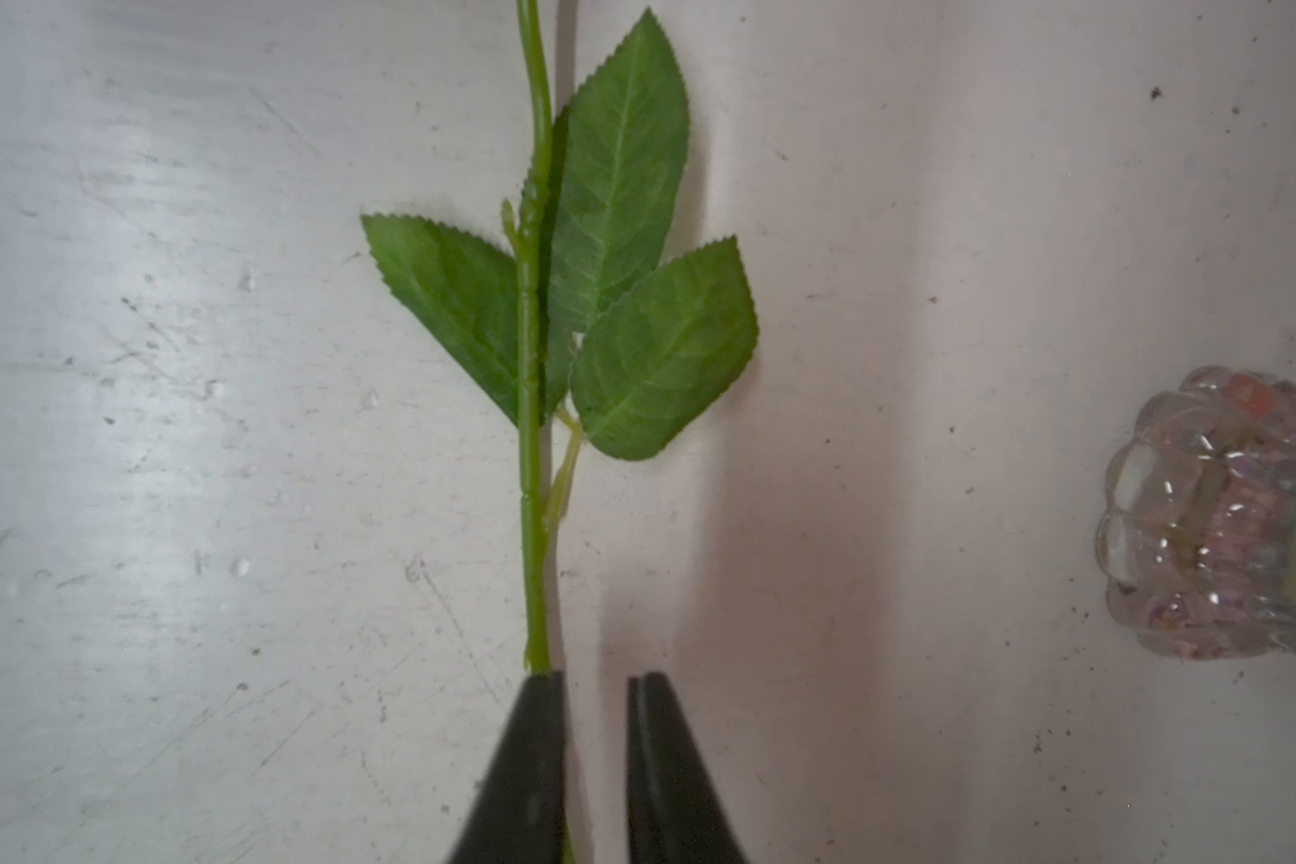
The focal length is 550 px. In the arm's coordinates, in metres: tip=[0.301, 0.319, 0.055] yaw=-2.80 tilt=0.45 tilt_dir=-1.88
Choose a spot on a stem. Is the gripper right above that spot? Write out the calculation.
Stem: pixel (526, 245)
Spot straight below the gripper: (558, 586)
Gap right in the picture ~ -0.008 m
Gap up in the picture ~ 0.077 m
Picture right, in the arm's axes = (cos(yaw), sin(yaw)) = (cos(-2.80), sin(-2.80)) = (-0.942, -0.335)
Picture up, in the arm's axes = (-sin(yaw), cos(yaw)) = (0.335, -0.942)
Move = gap right * picture right + gap up * picture up = -0.008 * (-0.942, -0.335) + 0.077 * (0.335, -0.942) = (0.033, -0.070) m
New position = tip + move = (0.301, 0.319) + (0.033, -0.070) = (0.334, 0.249) m
Length of the move = sqrt(0.033**2 + (-0.070)**2) = 0.077 m
Lined up (within 0.02 m)? 0.077 >= 0.02, so no
